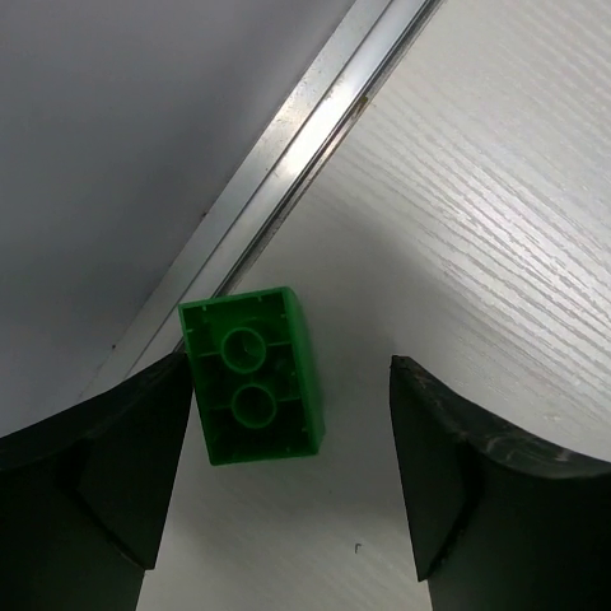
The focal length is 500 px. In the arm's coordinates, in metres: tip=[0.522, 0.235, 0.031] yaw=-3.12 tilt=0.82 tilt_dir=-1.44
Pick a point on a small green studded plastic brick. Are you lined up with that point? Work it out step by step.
Small green studded plastic brick: at (246, 340)
Spot straight below the gripper: (288, 366)
Error right in the picture ≈ -0.010 m
Error up in the picture ≈ 0.009 m
Picture right, in the arm's axes = (cos(yaw), sin(yaw)) = (cos(-3.12), sin(-3.12)) = (-1.000, -0.022)
Picture up, in the arm's axes = (-sin(yaw), cos(yaw)) = (0.022, -1.000)
Move = error right × picture right + error up × picture up = -0.010 × (-1.000, -0.022) + 0.009 × (0.022, -1.000) = (0.010, -0.009) m
New position = tip + move = (0.522, 0.235) + (0.010, -0.009) = (0.532, 0.226) m
Length of the move = √(0.010² + (-0.009)²) = 0.013 m
Lined up (within 0.02 m)? 0.013 < 0.02, so yes
